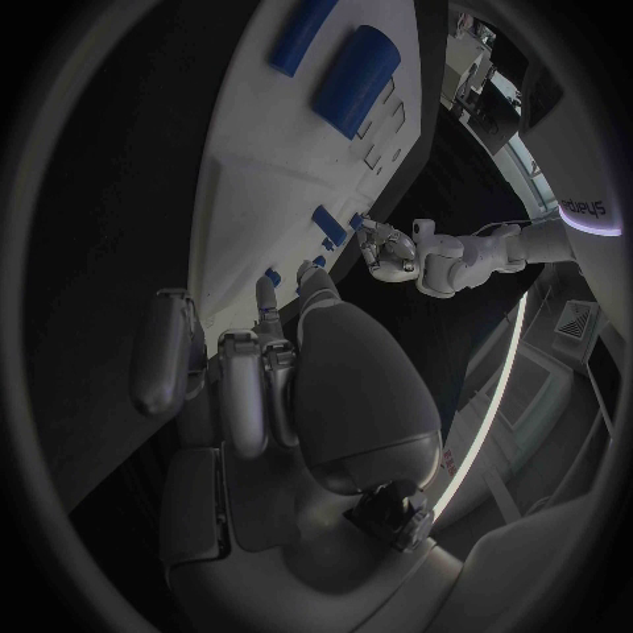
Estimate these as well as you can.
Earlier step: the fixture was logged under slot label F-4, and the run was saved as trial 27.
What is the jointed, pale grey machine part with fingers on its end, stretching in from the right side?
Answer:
Arm
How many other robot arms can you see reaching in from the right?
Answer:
There is one other robot arm reaching in from the right.
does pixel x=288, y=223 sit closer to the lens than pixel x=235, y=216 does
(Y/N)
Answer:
N
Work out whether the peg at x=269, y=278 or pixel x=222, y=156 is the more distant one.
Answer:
the peg at x=269, y=278
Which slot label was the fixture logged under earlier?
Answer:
The fixture was logged under slot label F-4.
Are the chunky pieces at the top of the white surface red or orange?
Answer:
Blue
